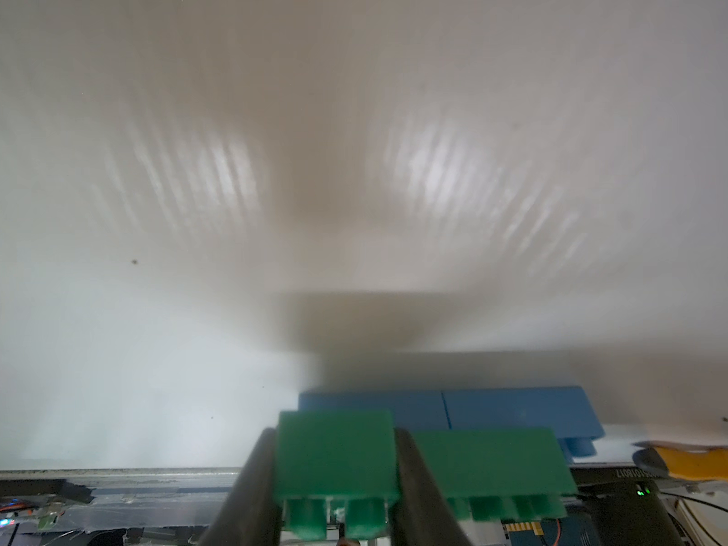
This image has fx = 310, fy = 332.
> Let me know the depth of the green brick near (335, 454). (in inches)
The camera is 2.9 inches from the green brick near (335, 454).
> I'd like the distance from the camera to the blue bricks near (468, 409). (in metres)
0.128 metres, roughly.
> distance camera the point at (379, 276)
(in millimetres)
Somewhere near 75 millimetres.
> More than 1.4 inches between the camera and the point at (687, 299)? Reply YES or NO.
YES
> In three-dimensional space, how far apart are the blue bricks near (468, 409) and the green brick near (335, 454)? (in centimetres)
The distance is about 7.4 centimetres.
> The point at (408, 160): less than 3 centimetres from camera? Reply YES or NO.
NO
